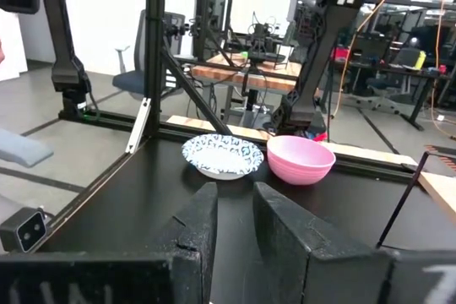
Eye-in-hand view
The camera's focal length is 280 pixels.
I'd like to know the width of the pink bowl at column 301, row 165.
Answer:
14.7 cm
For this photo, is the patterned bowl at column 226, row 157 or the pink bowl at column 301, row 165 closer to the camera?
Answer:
the pink bowl
